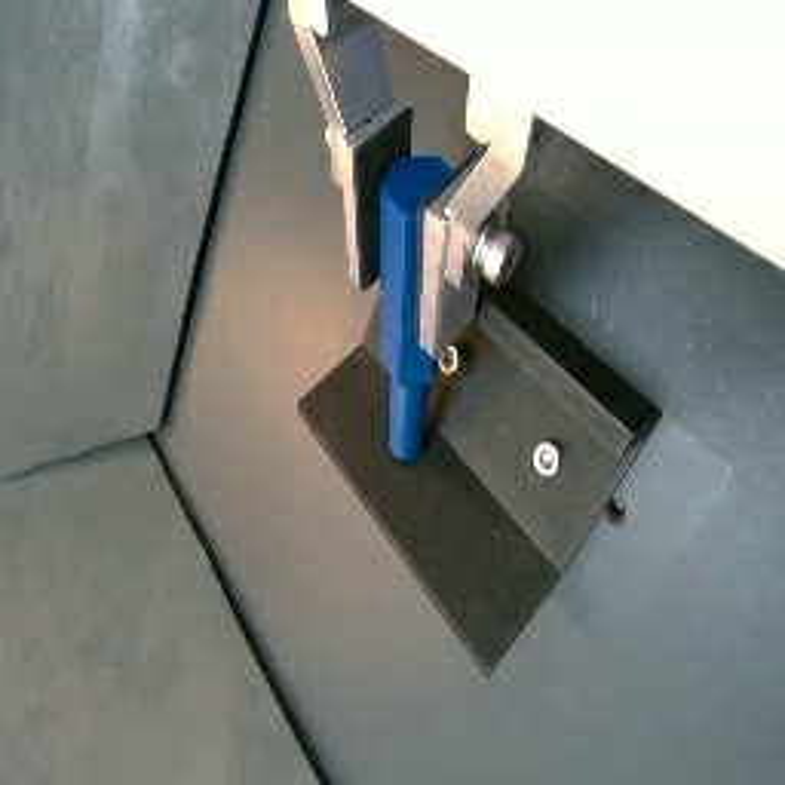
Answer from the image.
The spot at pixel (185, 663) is 3.4cm above the table.
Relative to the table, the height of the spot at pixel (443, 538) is 2.7cm.
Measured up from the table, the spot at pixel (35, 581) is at 8.1cm.
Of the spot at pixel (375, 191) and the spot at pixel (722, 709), the spot at pixel (375, 191) is higher.
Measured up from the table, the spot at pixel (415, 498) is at 2.6cm.
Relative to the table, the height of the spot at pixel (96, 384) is 4.1cm.
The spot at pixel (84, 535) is 5.3cm above the table.
